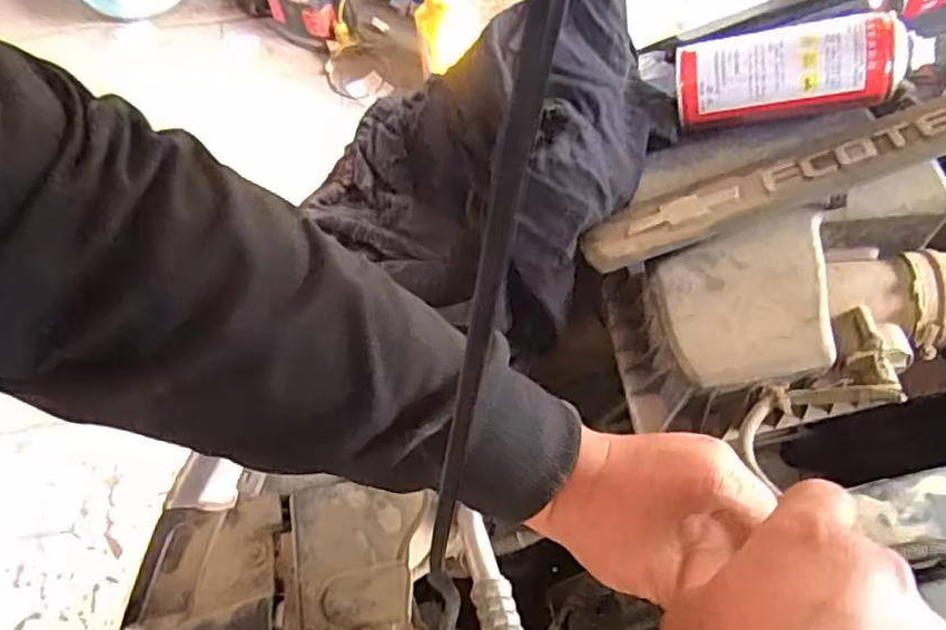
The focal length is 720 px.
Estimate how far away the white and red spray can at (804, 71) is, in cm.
56.4
